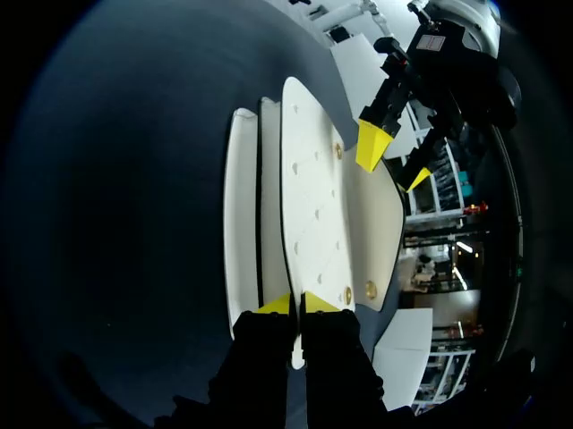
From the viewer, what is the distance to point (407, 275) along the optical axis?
10.200 ft

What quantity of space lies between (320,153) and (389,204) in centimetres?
7.6

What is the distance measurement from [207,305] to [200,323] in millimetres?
14

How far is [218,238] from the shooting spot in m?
0.128

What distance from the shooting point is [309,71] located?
283 millimetres

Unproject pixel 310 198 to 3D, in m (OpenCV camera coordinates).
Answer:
(0.009, -0.016, 0.127)

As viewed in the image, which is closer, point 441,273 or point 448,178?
point 448,178

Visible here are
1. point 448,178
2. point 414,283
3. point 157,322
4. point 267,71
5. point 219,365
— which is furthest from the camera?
point 414,283

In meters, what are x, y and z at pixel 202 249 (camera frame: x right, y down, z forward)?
(-0.063, 0.019, 0.117)

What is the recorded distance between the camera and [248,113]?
0.158 meters

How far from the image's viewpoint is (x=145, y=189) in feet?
0.292

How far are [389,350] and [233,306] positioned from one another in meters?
0.427

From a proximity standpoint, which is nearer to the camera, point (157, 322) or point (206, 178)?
point (157, 322)

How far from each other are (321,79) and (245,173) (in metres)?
0.333

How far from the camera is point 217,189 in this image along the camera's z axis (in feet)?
0.431

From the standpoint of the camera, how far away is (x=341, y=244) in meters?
0.166

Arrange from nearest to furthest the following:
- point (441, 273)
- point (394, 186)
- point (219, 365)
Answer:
point (219, 365)
point (394, 186)
point (441, 273)

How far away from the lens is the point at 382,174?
0.161 meters

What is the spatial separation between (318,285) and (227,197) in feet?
0.302

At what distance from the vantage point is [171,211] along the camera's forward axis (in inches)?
4.04

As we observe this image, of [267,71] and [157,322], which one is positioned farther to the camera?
[267,71]

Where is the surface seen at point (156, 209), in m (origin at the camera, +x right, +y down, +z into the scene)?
(-0.086, -0.008, 0.094)
